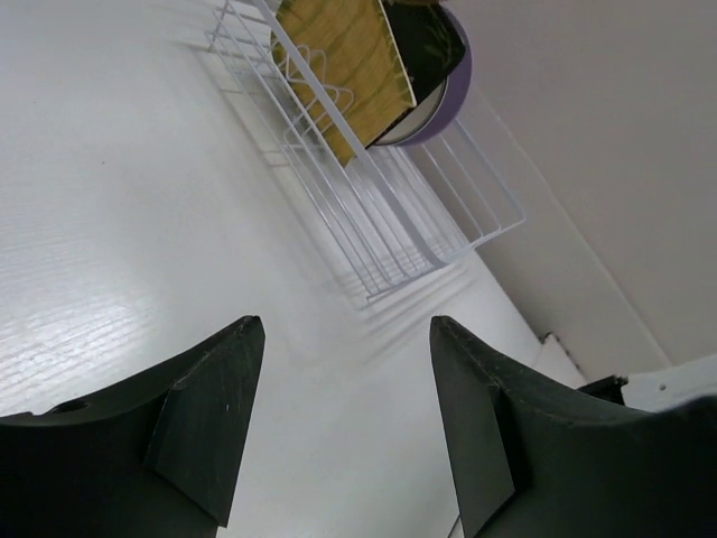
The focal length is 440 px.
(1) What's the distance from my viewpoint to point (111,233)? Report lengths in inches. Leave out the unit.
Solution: 12.8
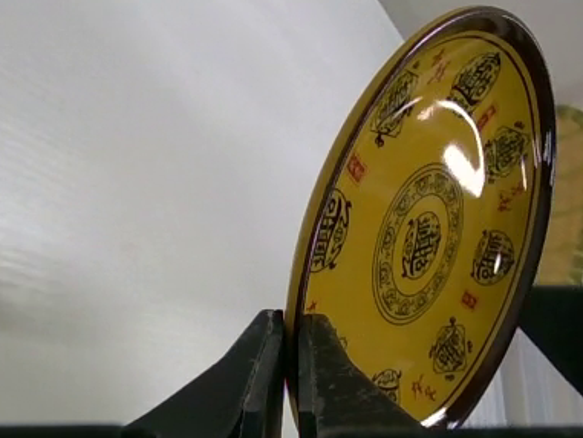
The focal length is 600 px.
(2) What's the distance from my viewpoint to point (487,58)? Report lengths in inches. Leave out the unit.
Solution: 7.1
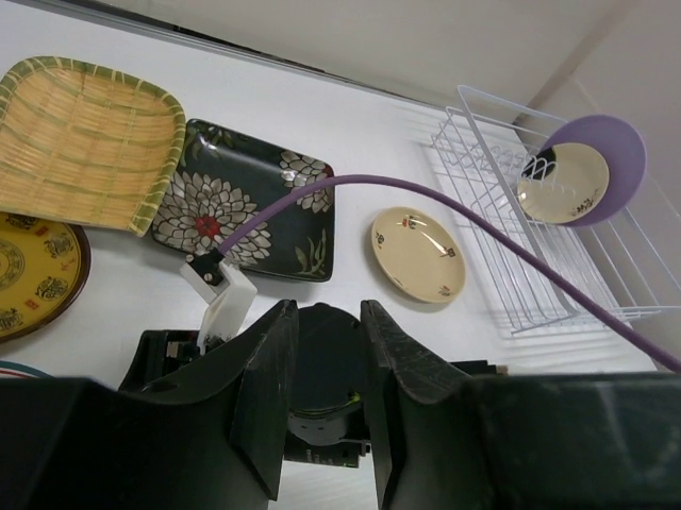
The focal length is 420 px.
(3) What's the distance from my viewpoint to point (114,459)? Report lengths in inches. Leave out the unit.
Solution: 1.6
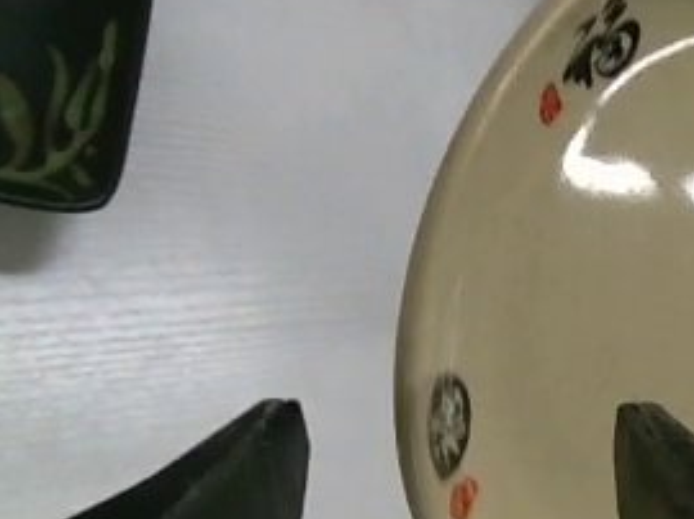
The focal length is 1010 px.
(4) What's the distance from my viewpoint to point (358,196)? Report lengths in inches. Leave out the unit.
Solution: 16.6
